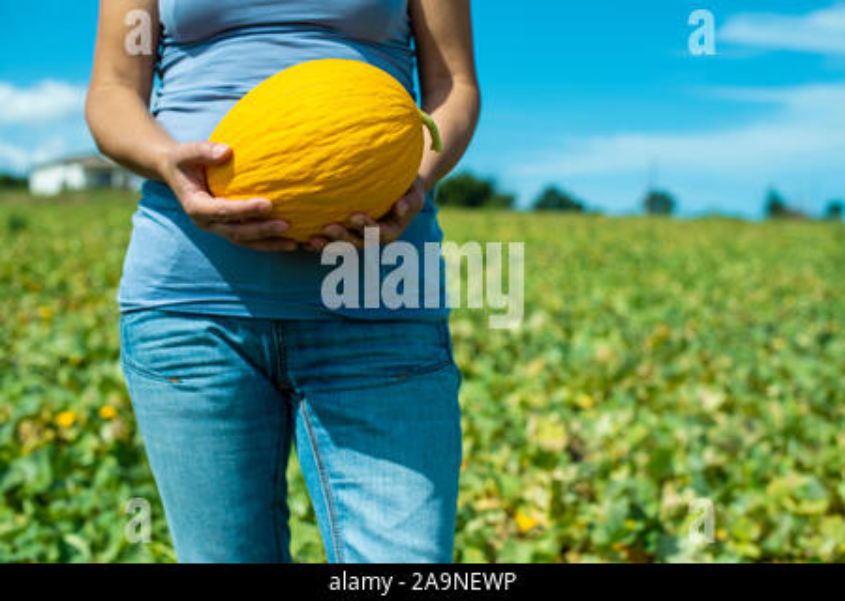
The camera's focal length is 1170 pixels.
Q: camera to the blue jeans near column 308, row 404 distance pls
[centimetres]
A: 133.0 cm.
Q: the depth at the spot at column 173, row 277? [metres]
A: 1.310 m.
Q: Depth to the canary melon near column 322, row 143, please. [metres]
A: 1.241 m.
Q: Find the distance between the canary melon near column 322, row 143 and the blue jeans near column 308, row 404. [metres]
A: 0.298 m.
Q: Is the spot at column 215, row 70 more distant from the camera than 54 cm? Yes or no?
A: Yes.
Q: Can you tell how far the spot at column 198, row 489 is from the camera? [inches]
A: 53.2 in.
